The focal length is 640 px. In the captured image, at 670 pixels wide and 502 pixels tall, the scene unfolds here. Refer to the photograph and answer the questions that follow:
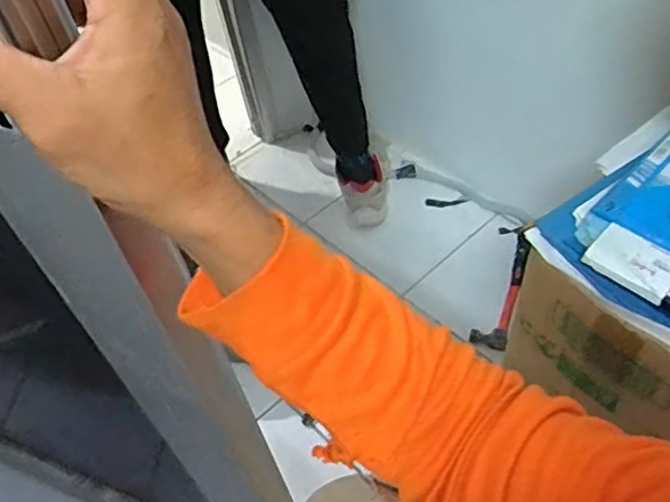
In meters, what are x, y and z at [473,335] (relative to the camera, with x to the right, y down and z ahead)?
(0.248, 0.153, 1.129)

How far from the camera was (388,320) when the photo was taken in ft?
1.193

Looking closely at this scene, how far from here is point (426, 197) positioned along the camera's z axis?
1.402 metres

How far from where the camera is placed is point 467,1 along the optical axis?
1164 mm

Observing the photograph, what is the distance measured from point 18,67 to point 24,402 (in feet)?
3.234

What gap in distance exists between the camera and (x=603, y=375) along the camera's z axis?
0.646 metres

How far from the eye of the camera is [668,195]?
0.630 metres

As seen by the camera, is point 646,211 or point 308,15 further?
point 308,15

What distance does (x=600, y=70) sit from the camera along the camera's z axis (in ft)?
3.371

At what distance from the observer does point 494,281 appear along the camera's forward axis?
1.194 metres

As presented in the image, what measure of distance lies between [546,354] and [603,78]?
555mm

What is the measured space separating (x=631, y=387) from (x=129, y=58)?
56.4cm

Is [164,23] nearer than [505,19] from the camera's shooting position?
Yes

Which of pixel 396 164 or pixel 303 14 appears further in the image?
pixel 396 164

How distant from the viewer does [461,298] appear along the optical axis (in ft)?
3.929

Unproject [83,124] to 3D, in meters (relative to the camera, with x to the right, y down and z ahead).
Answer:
(-0.097, -0.049, 0.254)

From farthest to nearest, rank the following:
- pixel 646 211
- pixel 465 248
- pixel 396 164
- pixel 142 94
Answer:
pixel 396 164 > pixel 465 248 > pixel 646 211 > pixel 142 94

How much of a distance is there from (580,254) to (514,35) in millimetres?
621

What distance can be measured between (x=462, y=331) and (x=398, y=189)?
38.8 cm

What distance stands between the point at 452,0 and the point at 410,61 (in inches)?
8.06

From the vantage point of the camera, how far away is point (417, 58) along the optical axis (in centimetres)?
135.4

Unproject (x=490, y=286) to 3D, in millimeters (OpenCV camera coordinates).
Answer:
(295, 68, 1190)

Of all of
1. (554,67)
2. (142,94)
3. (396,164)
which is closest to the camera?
(142,94)
